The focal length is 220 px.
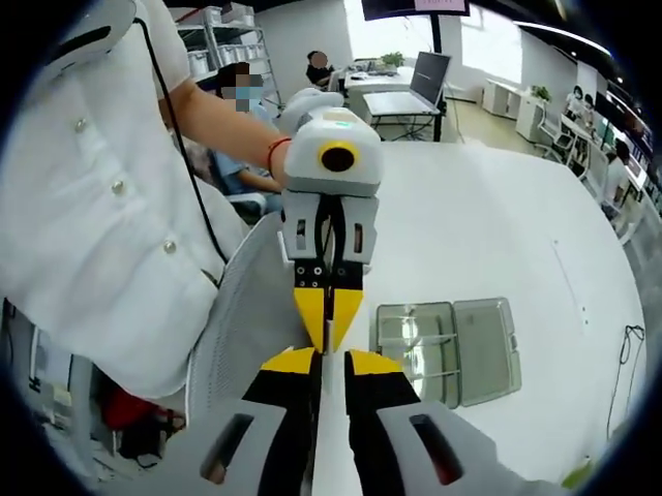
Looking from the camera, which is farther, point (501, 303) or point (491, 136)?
point (491, 136)

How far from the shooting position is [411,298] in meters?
0.346

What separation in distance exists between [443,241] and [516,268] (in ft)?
0.588

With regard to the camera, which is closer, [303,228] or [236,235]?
[303,228]

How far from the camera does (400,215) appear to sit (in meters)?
0.462

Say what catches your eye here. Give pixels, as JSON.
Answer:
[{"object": "clear divider", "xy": [329, 337]}]

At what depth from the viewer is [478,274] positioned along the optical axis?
345 millimetres

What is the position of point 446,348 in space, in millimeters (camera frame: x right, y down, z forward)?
(172, 145, 275)

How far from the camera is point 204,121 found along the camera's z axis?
0.237 m

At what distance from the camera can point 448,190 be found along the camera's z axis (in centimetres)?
49.2

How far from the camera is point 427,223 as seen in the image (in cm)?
43.7

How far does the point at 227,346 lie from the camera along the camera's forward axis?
0.758 ft

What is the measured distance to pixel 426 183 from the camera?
0.519 meters

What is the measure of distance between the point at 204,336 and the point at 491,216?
0.600 meters

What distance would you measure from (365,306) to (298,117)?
0.972ft

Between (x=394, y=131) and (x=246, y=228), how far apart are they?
8.569 feet

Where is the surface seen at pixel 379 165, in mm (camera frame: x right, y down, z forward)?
(34, -62, 146)

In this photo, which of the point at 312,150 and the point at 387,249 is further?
the point at 387,249
